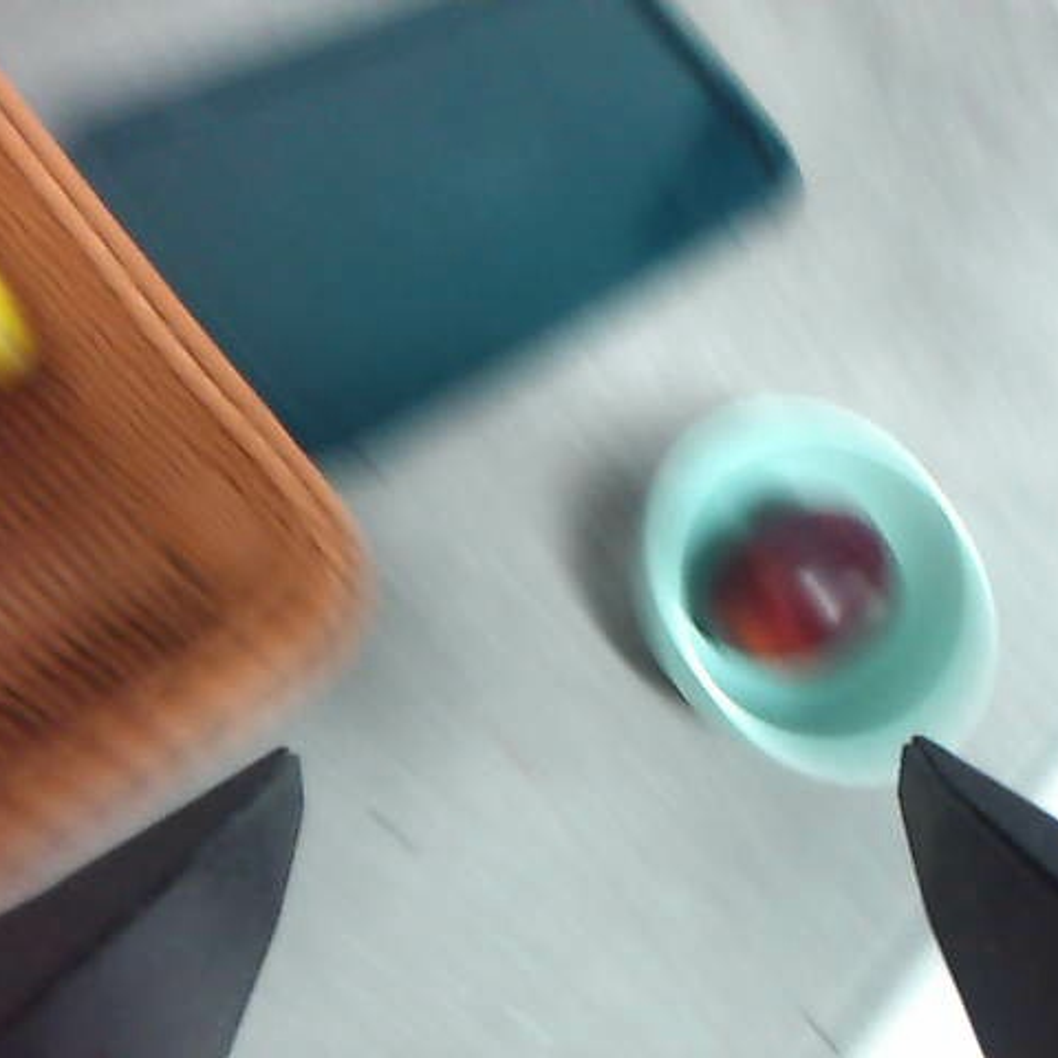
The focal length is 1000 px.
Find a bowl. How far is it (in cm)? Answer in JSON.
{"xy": [840, 721], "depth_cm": 34.5}
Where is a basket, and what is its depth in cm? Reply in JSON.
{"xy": [126, 560], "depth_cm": 30.1}
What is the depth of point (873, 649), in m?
0.364
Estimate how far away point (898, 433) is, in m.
0.429
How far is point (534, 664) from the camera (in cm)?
34.3
